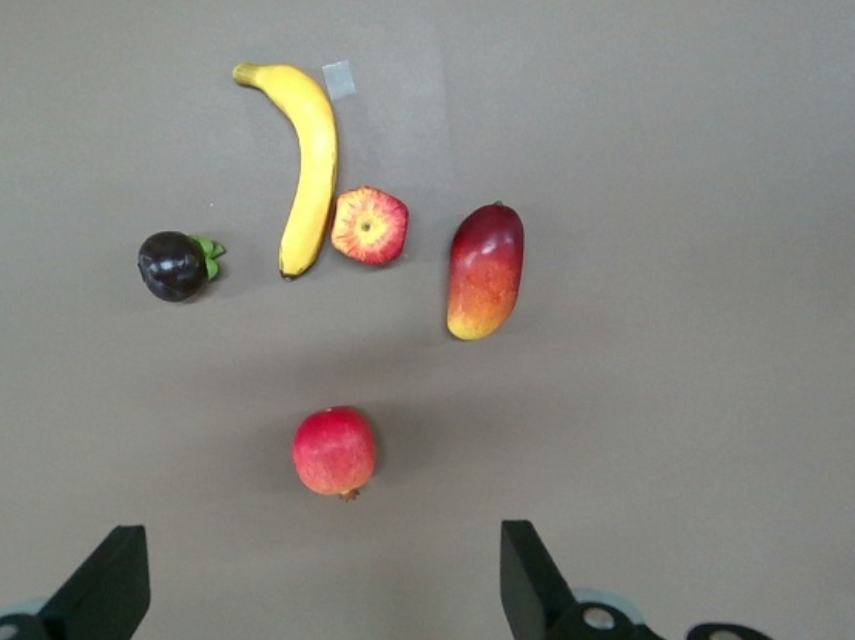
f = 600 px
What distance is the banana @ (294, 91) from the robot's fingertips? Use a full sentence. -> The banana @ (294, 91) sits 0.42 metres from the gripper's fingertips.
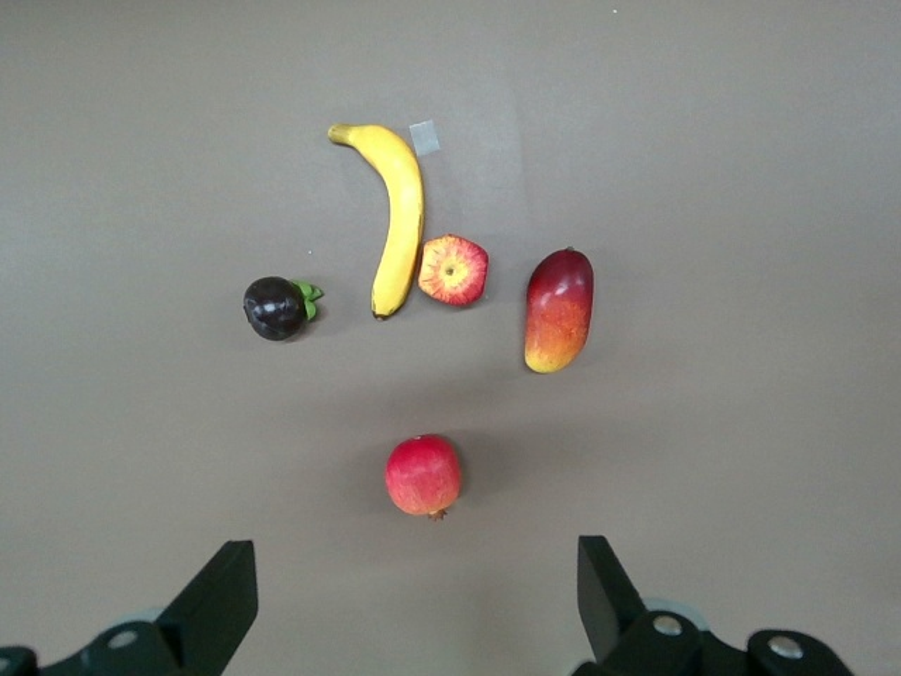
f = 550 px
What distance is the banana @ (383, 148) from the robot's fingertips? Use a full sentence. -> The banana @ (383, 148) sits 0.43 metres from the gripper's fingertips.
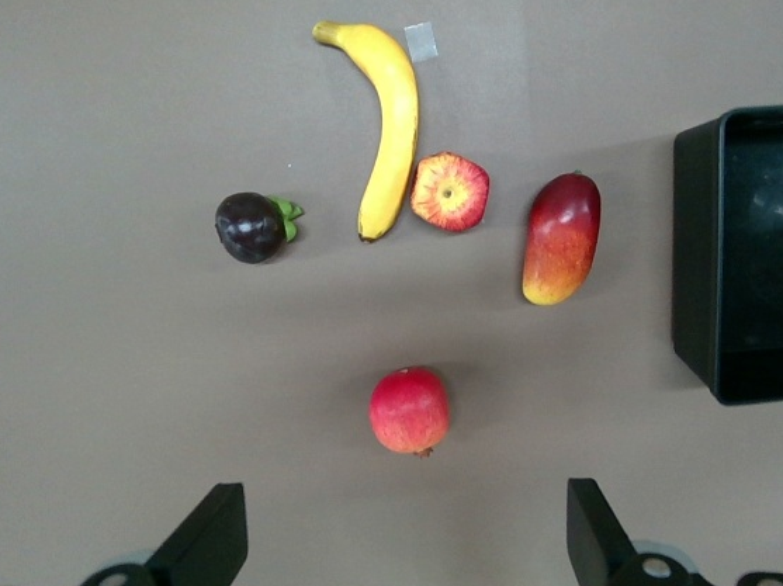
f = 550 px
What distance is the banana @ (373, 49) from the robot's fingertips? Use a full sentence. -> The banana @ (373, 49) sits 0.39 metres from the gripper's fingertips.
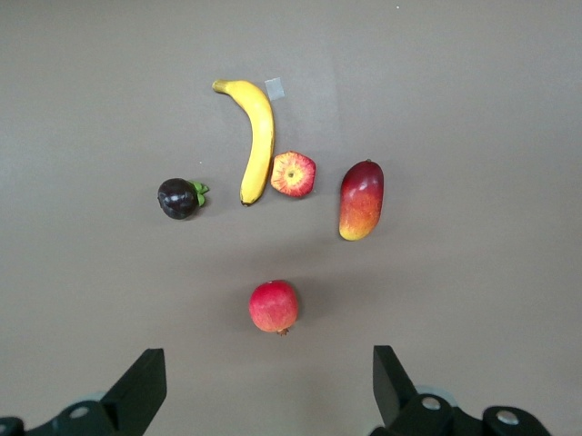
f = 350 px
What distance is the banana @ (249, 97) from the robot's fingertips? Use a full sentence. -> The banana @ (249, 97) sits 0.42 metres from the gripper's fingertips.
